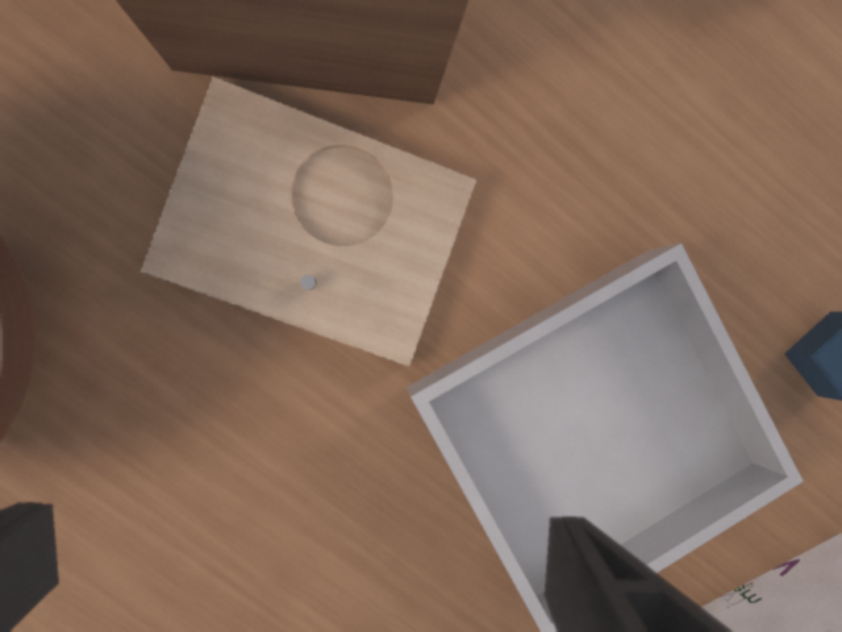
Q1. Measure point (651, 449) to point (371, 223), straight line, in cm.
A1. 17

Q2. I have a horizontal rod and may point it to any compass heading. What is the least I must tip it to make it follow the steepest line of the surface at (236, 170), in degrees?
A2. 0

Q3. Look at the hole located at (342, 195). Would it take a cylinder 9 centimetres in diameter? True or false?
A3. false

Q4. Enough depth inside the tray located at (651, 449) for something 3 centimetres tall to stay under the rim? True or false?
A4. false

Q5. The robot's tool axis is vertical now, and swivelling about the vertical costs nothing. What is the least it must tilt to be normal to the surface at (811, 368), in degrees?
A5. 89

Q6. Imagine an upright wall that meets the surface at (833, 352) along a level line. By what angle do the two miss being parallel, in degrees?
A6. 89

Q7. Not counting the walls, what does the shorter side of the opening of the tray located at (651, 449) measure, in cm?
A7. 11

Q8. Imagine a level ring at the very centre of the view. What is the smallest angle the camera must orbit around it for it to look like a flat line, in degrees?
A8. 84

